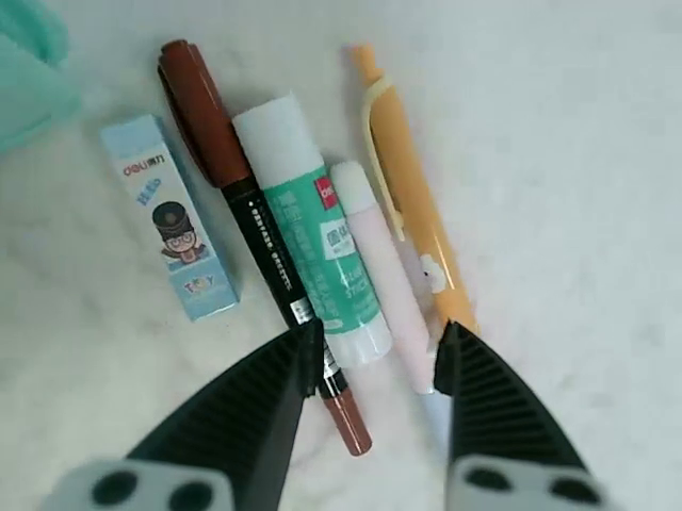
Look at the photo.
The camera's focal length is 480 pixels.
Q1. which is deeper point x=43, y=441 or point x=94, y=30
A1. point x=43, y=441

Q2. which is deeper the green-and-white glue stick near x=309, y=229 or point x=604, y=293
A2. point x=604, y=293

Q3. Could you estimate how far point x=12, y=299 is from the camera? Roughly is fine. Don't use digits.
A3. fifteen centimetres

